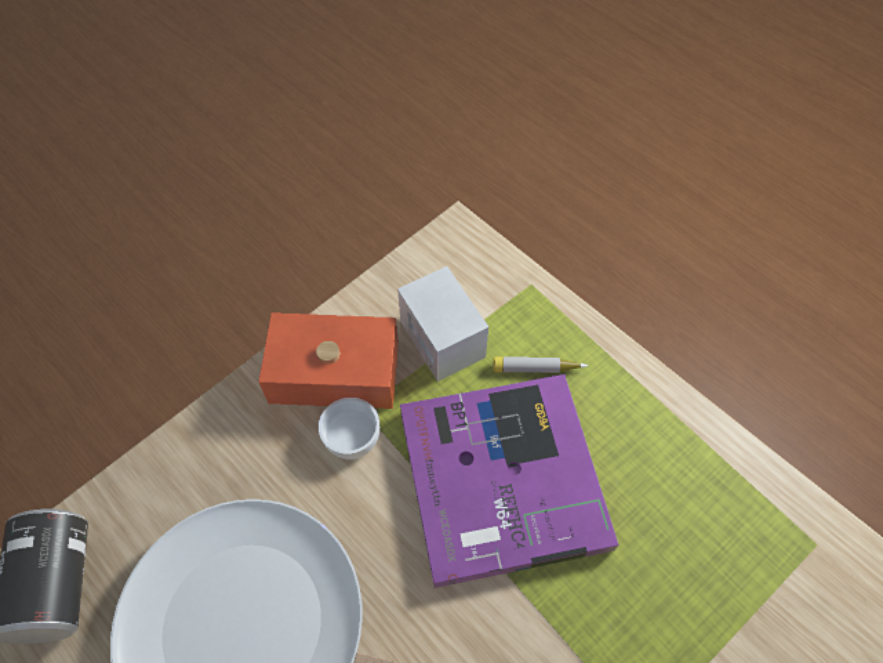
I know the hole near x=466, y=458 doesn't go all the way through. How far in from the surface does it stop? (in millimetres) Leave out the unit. 10
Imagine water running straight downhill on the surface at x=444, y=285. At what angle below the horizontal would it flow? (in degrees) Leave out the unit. 0
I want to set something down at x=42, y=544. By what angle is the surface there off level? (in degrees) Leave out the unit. 21
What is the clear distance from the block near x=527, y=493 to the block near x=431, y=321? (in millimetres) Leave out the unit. 30
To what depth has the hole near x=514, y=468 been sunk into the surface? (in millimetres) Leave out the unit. 6
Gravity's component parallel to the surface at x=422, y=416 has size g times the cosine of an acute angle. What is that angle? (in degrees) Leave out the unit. 90
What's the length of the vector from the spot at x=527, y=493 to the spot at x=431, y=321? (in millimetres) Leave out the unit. 211
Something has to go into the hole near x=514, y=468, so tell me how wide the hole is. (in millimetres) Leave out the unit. 15
